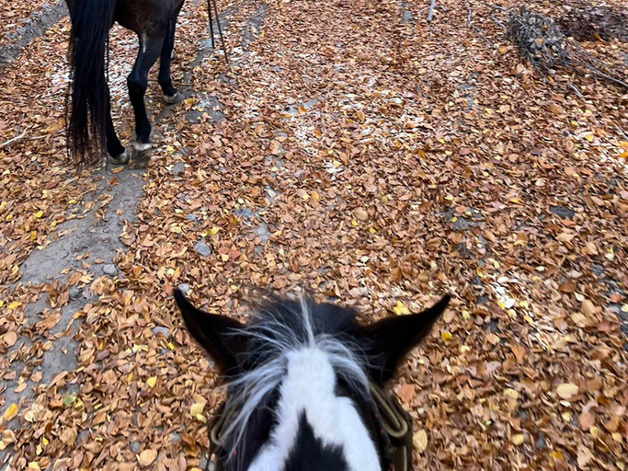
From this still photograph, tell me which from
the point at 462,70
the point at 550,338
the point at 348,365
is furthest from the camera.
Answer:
the point at 462,70

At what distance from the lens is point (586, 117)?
192 inches

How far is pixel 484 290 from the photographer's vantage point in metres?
3.35

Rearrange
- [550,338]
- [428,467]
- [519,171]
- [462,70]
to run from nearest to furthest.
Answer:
[428,467], [550,338], [519,171], [462,70]

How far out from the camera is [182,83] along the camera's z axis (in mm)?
5275

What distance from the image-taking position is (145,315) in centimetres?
308

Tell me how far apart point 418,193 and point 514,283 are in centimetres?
129

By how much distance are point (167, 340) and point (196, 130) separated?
2676 millimetres

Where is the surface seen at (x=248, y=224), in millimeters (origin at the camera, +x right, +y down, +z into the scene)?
(-638, -112, 3845)

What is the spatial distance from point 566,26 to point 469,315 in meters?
5.69

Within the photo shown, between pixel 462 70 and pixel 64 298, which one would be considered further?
pixel 462 70

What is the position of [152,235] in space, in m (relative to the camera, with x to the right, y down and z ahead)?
(-1.50, 0.00, 3.62)

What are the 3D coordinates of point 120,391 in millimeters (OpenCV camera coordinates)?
(-1328, 1070, 2679)

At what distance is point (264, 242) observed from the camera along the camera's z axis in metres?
3.71

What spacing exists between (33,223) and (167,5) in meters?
2.45

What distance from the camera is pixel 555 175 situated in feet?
13.8

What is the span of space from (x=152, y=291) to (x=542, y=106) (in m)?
5.00

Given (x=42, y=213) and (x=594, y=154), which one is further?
(x=594, y=154)

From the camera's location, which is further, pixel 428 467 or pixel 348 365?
pixel 428 467

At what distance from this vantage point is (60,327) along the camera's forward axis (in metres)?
2.96

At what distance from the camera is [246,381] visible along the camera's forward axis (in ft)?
3.82

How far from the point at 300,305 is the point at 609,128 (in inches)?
200

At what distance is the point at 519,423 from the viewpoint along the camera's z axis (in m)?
2.62
